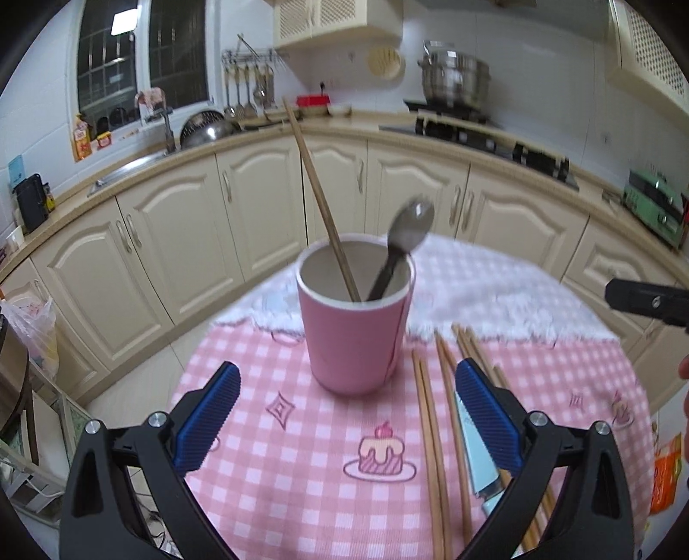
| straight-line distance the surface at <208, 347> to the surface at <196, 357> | 1.8cm. |
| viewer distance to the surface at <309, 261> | 19.2cm. |
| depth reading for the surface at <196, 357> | 23.9cm. |
